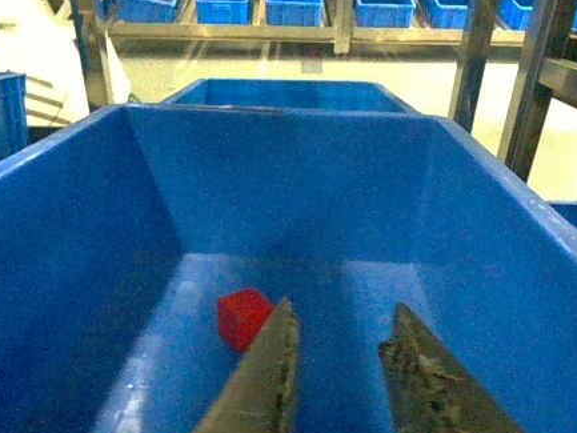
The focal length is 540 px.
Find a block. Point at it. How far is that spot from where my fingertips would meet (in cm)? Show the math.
Where the fingertips would meet: pixel (341, 322), depth ~ 10.1 cm
Block: pixel (244, 317), depth ~ 43.3 cm
Ahead = object depth - fingertip depth = 43.3 - 10.1 = 33.2 cm
Right of the fingertips ~ -4.9 cm
Down from the fingertips ~ 7.1 cm
Straight-line distance = sqrt(ahead**2 + right**2 + down**2) = sqrt(33.2**2 + (-4.9)**2 + 7.1**2) = 34.3 cm
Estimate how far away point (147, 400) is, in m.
0.39
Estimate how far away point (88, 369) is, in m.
0.42
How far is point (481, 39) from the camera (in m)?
0.88
